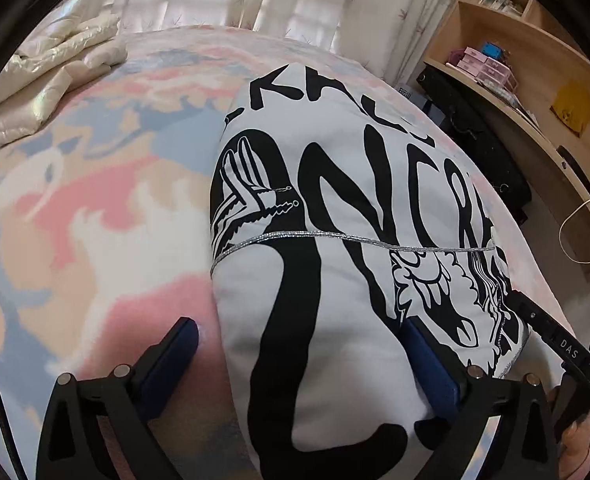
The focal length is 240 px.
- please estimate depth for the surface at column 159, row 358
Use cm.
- 7.0 centimeters
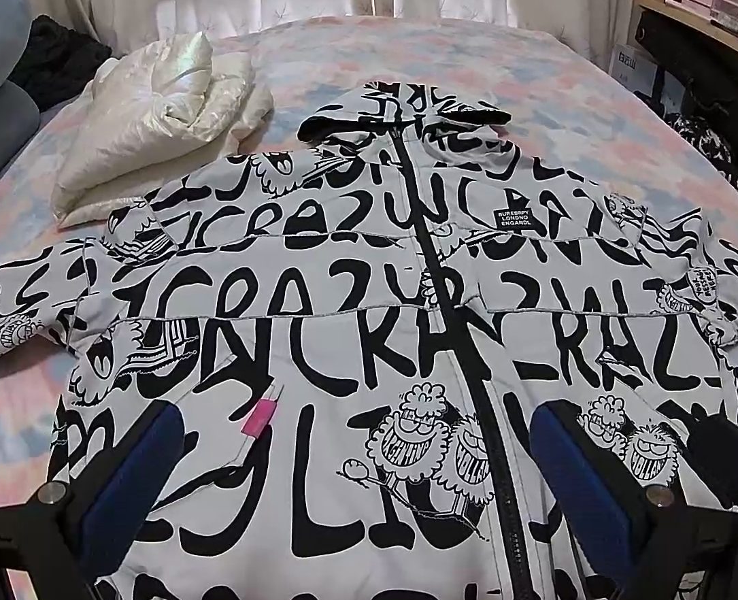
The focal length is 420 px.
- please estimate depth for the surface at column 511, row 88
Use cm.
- 79.1 centimeters
